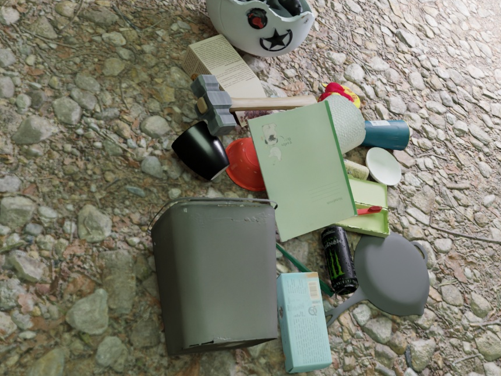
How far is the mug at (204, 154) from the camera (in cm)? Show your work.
Opposite edges: (184, 130), (220, 173)
Real span ~ 11.1 cm
Span in pixels = sqrt((220 - 184)**2 + (173 - 130)**2) = 56 px
Focal length ~ 530 px
Depth = focal length * real span / span in pixels = 530 * 11.1 / 56 = 105.1 cm
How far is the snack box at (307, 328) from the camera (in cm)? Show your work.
Opposite edges: (296, 272), (309, 371)
Real span ~ 18.4 cm
Span in pixels = sqrt((309 - 296)**2 + (371 - 272)**2) = 100 px
Depth = focal length * real span / span in pixels = 530 * 18.4 / 100 = 97.5 cm
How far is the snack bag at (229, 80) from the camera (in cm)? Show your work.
Opposite edges: (185, 55), (249, 117)
Real span ~ 19.6 cm
Span in pixels = sqrt((249 - 185)**2 + (117 - 55)**2) = 89 px
Depth = focal length * real span / span in pixels = 530 * 19.6 / 89 = 116.7 cm
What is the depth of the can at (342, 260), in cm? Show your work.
Opposite edges: (331, 226), (346, 295)
Real span ~ 14.2 cm
Span in pixels = sqrt((346 - 331)**2 + (295 - 226)**2) = 71 px
Depth = focal length * real span / span in pixels = 530 * 14.2 / 71 = 106.0 cm
